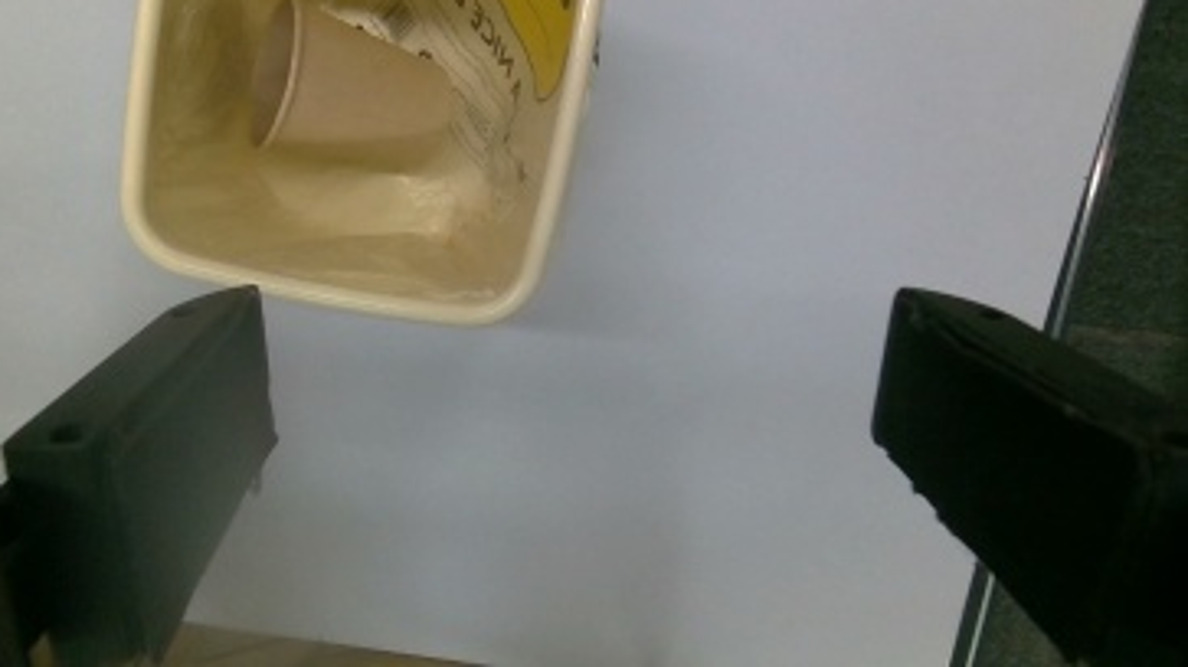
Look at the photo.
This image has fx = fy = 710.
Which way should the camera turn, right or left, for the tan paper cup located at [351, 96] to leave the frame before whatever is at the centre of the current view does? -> Right
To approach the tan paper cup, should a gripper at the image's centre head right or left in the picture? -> Left
